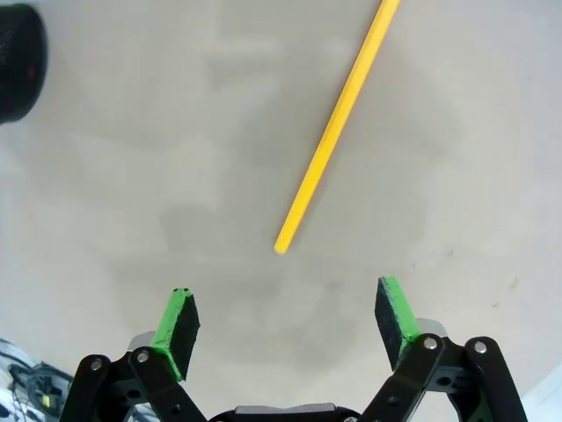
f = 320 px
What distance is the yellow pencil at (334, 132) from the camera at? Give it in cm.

15.1 centimetres

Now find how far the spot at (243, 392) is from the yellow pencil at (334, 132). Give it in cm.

24.5 centimetres

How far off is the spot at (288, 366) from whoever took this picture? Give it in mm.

241 millimetres

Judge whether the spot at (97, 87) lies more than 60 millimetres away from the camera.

yes

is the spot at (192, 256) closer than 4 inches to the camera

no

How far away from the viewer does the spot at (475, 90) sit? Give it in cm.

14.0 centimetres

